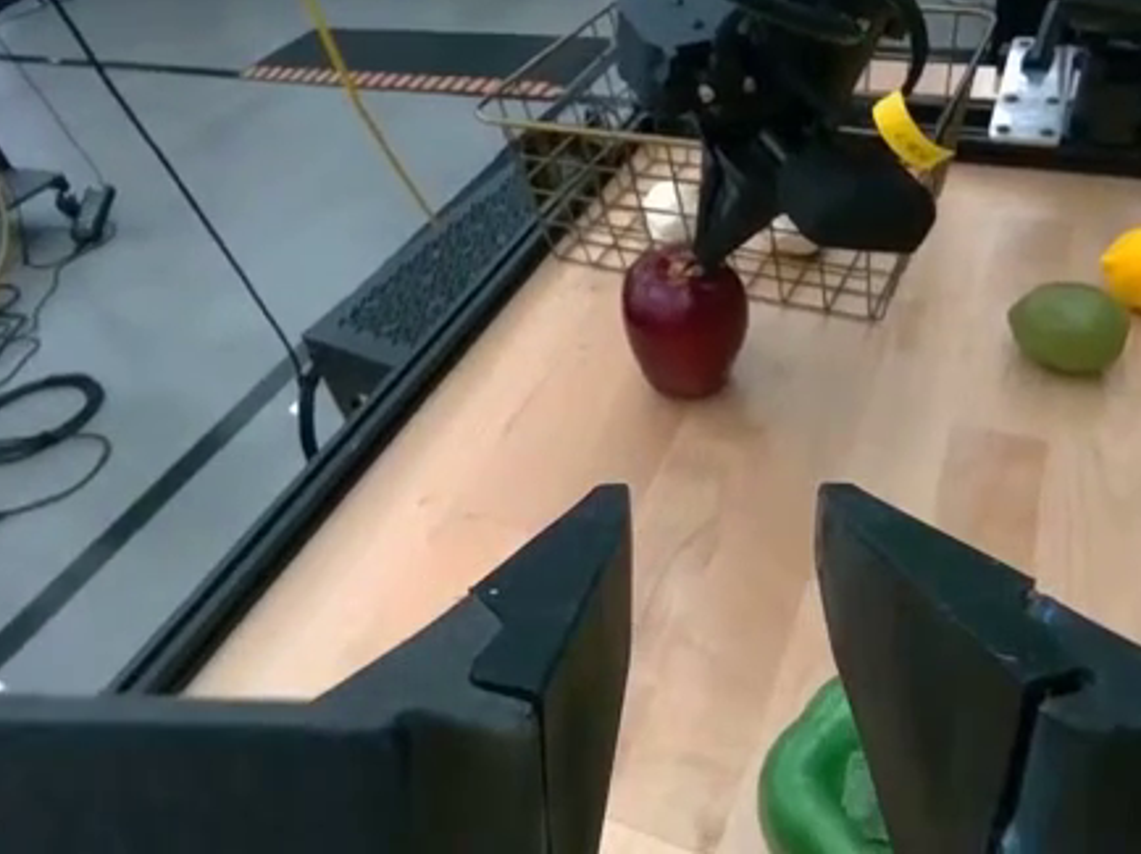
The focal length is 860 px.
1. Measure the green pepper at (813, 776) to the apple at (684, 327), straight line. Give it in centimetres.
Taking depth into account, the green pepper at (813, 776) and the apple at (684, 327) are 24.5 centimetres apart.
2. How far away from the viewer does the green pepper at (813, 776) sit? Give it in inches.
The green pepper at (813, 776) sits 10.3 inches from the camera.
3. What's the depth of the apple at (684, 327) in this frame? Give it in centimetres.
The distance from the camera to the apple at (684, 327) is 45.1 centimetres.
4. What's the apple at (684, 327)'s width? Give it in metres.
The estimated width of the apple at (684, 327) is 0.067 metres.
